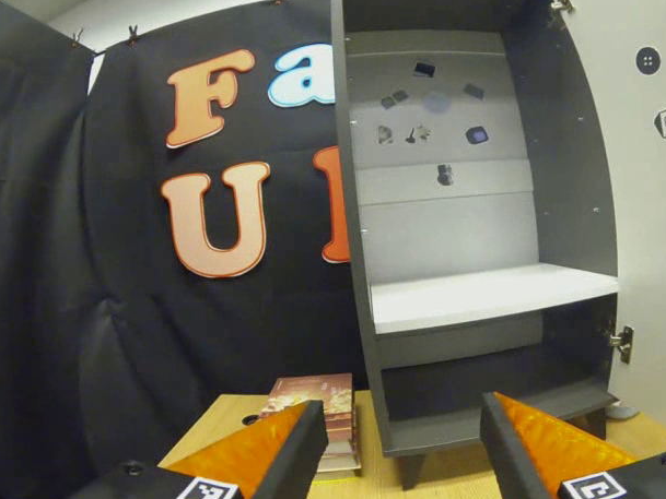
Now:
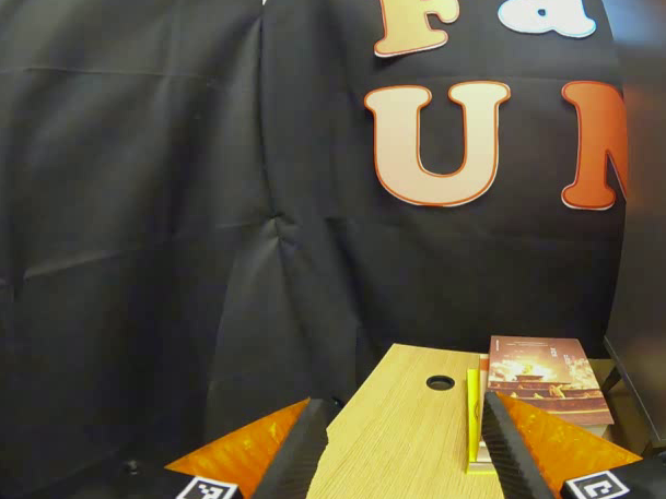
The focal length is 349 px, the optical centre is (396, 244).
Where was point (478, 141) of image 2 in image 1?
[248, 217]
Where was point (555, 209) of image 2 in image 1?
[319, 265]
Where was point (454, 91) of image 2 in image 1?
[226, 174]
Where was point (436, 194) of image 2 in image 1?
[223, 267]
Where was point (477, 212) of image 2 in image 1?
[258, 277]
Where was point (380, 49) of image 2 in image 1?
[170, 141]
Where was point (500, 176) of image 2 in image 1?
[269, 244]
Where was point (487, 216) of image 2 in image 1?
[267, 279]
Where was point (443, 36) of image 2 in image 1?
[220, 122]
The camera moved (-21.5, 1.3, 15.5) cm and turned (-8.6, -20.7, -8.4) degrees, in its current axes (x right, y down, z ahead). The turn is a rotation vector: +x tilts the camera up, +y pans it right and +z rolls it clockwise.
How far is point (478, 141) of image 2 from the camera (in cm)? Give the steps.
In image 1: (248, 217)
Lens distortion: too large to triangulate
Estimated depth: about 70.7 cm
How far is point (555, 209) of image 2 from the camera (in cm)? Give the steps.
In image 1: (319, 265)
Lens distortion: too large to triangulate
Estimated depth: about 67.4 cm
